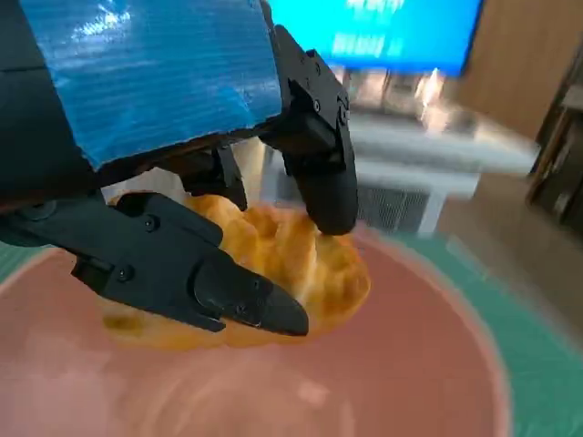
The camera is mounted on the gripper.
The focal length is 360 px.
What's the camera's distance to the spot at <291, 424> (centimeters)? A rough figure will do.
20 cm
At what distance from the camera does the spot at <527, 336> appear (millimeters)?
309 mm
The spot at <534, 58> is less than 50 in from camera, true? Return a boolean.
false
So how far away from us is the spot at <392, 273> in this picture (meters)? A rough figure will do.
0.22 m
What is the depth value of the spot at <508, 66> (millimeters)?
2808 mm
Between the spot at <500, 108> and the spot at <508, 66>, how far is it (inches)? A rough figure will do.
13 in
